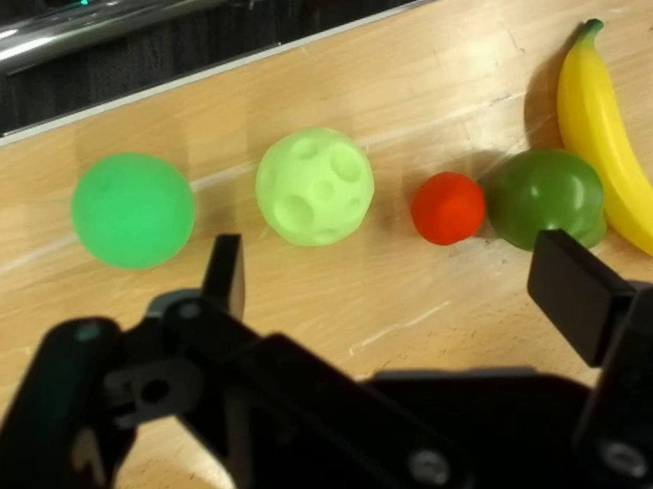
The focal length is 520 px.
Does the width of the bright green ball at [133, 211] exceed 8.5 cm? no
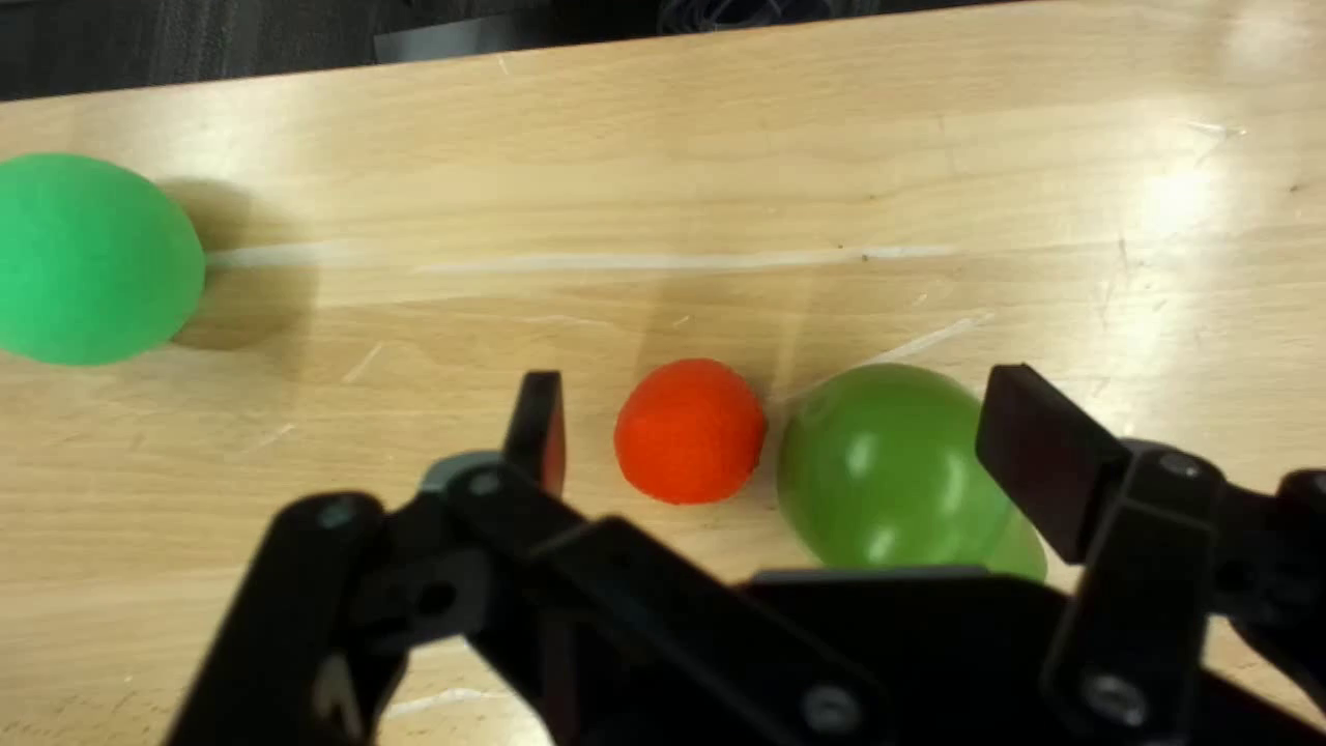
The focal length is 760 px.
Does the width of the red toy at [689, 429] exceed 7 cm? no
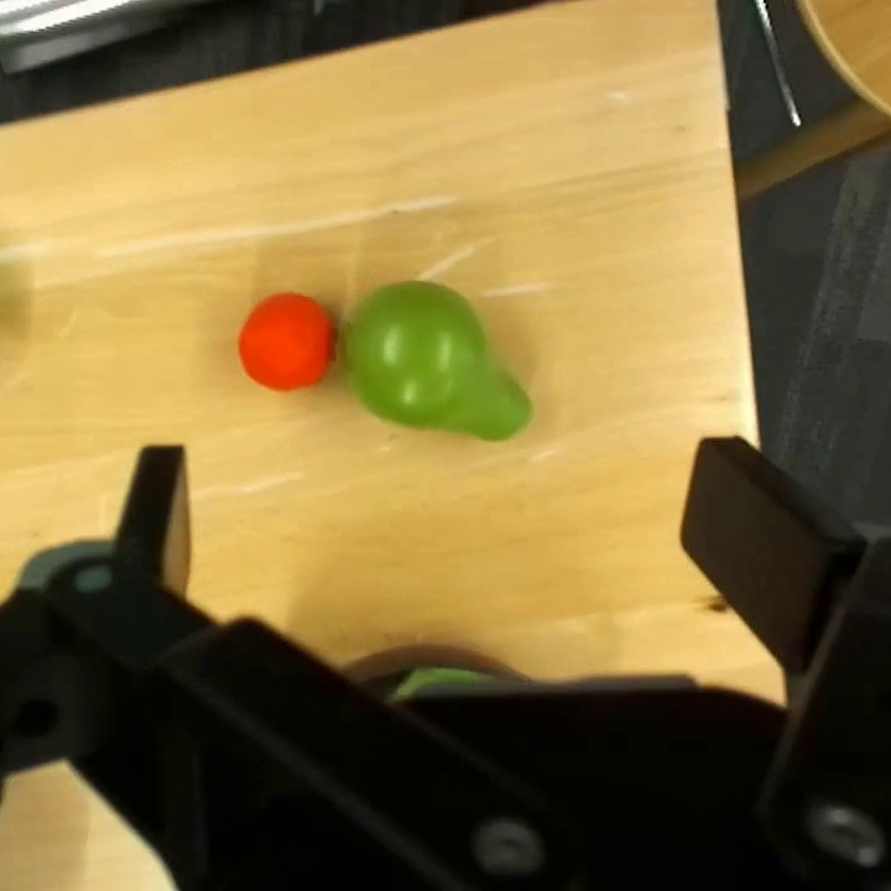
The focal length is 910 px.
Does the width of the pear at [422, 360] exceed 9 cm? no
